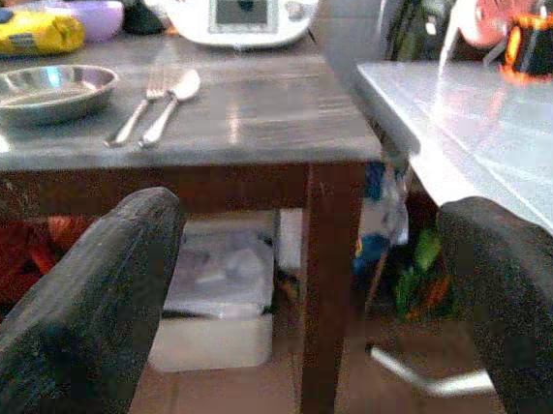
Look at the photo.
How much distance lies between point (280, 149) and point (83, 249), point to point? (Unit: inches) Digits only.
12.6
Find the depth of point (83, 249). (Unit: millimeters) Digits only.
69
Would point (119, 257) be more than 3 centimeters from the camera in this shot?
Yes.
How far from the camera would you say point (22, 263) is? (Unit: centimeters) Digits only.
82.5
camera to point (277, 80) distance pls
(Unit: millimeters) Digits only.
560
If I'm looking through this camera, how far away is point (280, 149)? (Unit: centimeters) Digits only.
38.0
